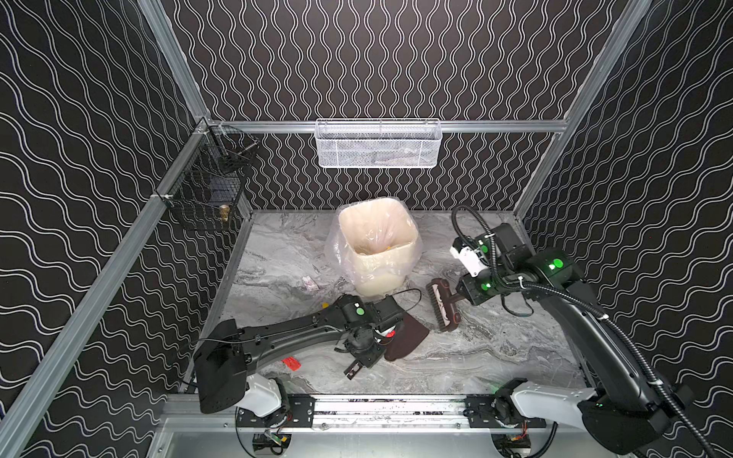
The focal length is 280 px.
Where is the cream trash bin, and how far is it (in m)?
(380, 235), 0.950 m
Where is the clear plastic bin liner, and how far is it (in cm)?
(376, 243), 96.1 cm
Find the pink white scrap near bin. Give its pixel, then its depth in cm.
(310, 284), 99.7 cm
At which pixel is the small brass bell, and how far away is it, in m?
(225, 209), 0.829 m
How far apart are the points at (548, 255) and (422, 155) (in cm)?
54.5
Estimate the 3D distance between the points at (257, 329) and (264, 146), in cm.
78.3
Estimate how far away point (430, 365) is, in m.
0.845
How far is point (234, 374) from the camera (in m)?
0.396
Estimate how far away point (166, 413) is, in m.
0.774
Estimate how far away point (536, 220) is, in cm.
114.6
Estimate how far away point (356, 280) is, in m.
0.815
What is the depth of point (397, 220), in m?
0.860
